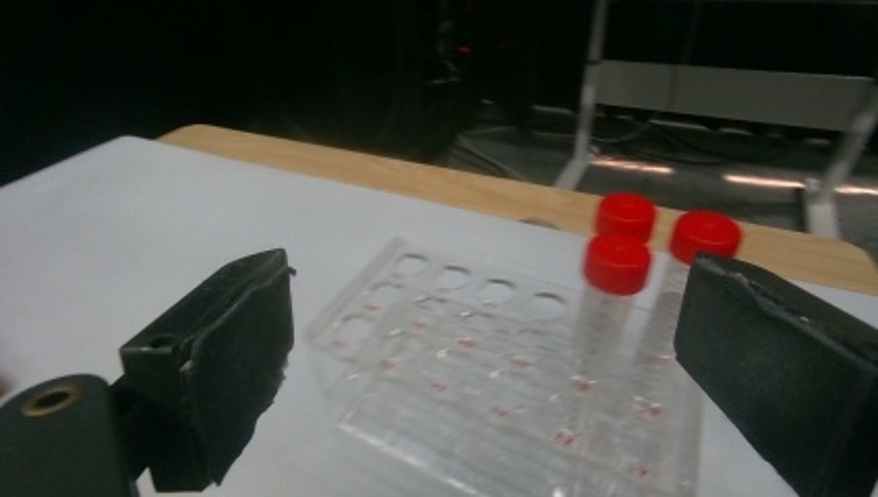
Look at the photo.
width of the red cap at pixel <618, 253>: 0.7 in
camera range to the red cap at pixel <618, 253>: 5.5 in
